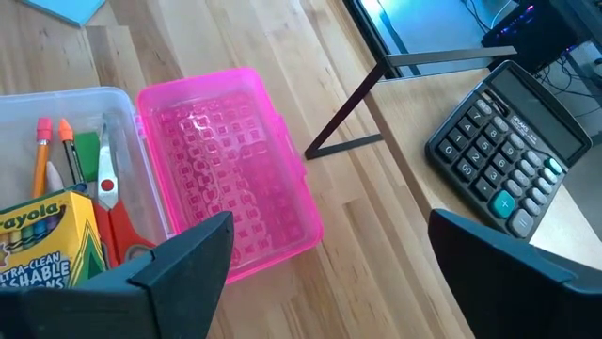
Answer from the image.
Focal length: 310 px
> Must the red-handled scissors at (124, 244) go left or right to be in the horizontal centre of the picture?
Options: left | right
right
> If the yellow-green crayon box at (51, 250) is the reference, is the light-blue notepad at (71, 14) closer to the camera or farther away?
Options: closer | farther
farther
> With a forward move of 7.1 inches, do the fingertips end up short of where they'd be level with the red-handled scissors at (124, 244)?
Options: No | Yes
No
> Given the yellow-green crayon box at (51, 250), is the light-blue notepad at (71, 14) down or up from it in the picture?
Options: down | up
up
